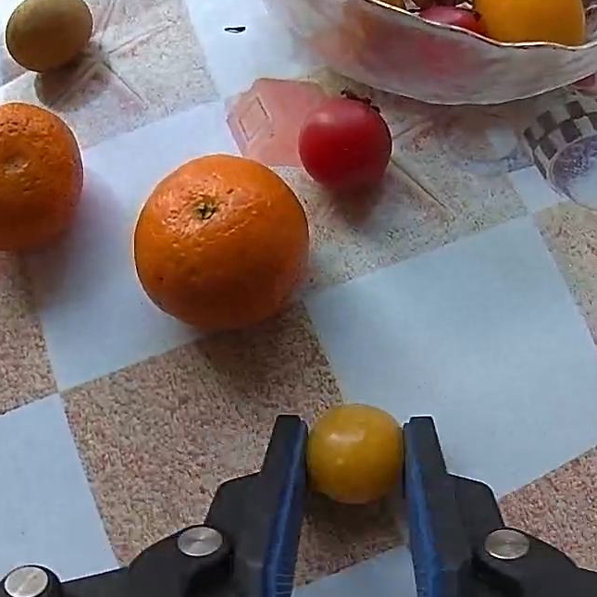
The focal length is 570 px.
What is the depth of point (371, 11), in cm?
10.8
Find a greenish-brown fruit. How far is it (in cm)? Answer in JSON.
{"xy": [46, 28], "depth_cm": 13.7}
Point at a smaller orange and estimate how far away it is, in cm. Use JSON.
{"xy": [13, 174], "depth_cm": 11.3}
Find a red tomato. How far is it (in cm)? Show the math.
Position in the image: (342, 141)
Endpoints: (309, 115), (383, 175)
Size in pixels = sqrt((383 - 309)^2 + (175 - 115)^2) = 95 px
True size ≈ 2.3 cm
Distance = focal length * true size / size in pixels = 570 * 2.3 / 95 = 13.8 cm
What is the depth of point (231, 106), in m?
0.154
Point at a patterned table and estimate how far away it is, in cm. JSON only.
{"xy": [536, 294], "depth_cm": 14.5}
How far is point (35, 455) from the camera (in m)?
0.122
